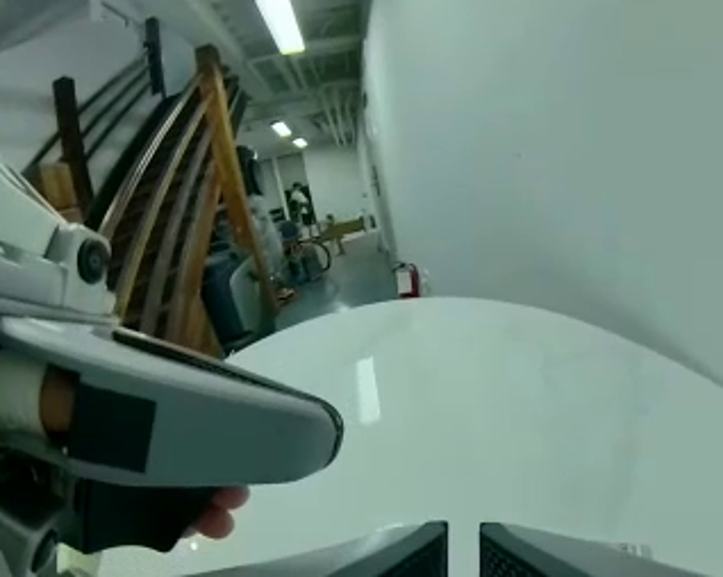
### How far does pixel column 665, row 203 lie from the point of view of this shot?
I'd estimate 25.3 cm.

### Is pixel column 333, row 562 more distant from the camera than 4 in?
no

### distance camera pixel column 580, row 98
Approximately 36.0 cm.

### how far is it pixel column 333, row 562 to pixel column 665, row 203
It comes to 38.4 cm.

